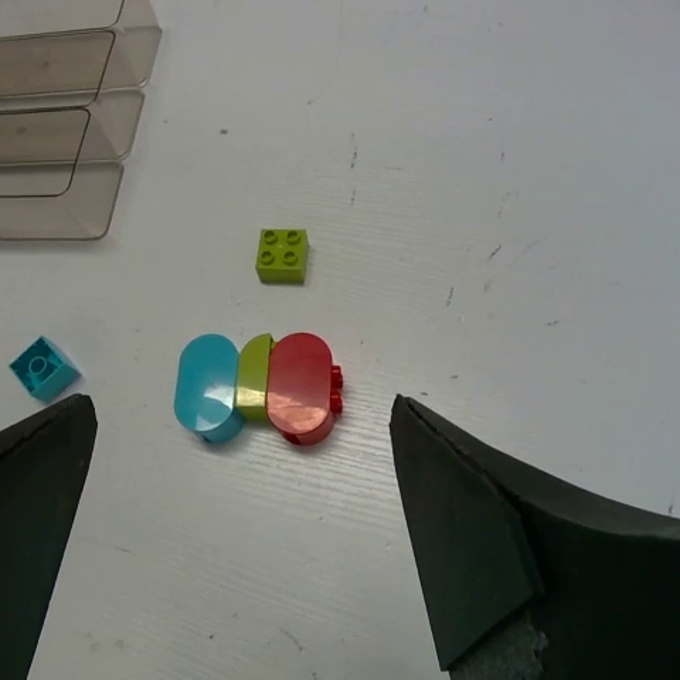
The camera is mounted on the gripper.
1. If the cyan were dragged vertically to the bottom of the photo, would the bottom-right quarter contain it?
No
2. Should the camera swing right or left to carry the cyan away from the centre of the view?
Right
